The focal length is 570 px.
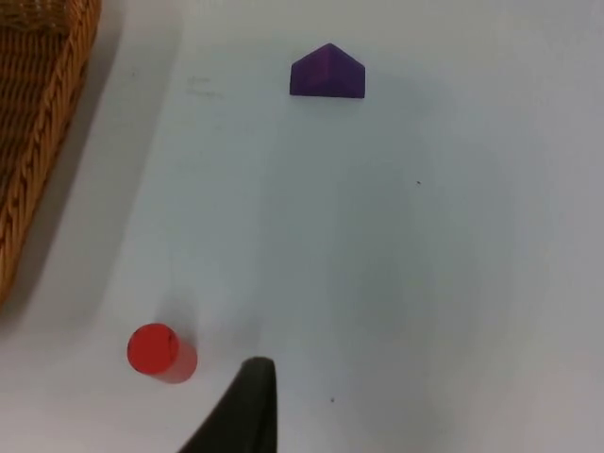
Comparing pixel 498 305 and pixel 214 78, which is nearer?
pixel 498 305

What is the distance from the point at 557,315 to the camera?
395mm

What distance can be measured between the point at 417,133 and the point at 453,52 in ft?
0.275

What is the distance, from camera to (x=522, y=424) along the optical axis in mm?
370

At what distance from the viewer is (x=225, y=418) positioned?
0.296ft

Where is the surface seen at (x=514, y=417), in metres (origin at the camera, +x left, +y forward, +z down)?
(-0.137, 0.371, 0.112)

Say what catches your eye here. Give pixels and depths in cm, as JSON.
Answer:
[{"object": "purple triangular block", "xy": [327, 72], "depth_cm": 42.6}]

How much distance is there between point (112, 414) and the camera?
370mm

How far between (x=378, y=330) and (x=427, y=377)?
4.3 cm

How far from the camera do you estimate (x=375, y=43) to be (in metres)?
0.476

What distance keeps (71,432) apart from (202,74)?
11.07 inches

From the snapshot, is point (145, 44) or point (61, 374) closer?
point (61, 374)

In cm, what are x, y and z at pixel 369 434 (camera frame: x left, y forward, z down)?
(-4.3, 36.6, 12.2)

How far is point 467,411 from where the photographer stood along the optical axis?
0.372m

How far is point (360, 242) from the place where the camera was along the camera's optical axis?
1.356 feet

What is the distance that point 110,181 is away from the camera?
1.407 ft

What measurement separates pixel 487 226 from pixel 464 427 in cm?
14.1

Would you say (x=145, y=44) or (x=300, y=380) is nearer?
(x=300, y=380)
